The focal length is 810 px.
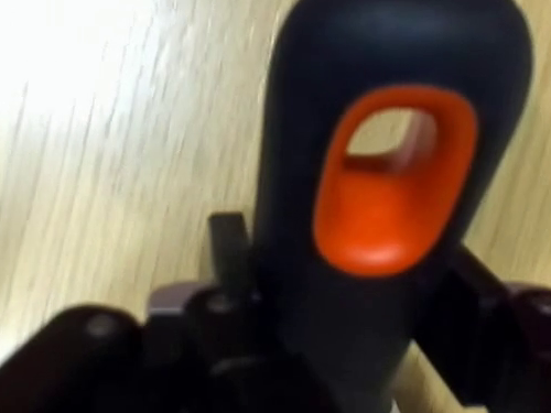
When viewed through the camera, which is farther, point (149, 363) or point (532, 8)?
point (532, 8)

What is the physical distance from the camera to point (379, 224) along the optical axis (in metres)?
0.126

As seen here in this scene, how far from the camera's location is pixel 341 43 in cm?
10.2

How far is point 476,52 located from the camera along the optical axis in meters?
0.103

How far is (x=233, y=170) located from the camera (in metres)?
0.286

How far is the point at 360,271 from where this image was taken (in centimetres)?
12.8

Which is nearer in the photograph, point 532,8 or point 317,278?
point 317,278

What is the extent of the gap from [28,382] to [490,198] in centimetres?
23.3

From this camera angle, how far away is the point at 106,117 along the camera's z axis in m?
0.275

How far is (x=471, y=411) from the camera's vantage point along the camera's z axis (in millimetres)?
137

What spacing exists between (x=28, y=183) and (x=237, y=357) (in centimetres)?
18.0

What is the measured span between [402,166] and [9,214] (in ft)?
0.597

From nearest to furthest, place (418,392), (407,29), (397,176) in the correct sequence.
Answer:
(407,29)
(397,176)
(418,392)

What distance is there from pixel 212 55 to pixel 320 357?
161 millimetres

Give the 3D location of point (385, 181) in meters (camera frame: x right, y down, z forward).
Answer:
(0.016, -0.004, 0.125)

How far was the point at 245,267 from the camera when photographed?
5.60 inches

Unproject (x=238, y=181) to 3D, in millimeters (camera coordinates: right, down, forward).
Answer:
(-13, -9, 286)

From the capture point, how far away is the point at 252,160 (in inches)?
11.30

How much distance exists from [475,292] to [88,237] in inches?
6.57

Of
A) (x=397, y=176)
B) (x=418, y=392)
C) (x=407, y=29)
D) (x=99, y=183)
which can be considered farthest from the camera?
(x=418, y=392)

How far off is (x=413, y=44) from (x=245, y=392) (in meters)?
0.047

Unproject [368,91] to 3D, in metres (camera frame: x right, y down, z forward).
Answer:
(0.012, -0.015, 0.105)

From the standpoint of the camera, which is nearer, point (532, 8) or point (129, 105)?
point (129, 105)
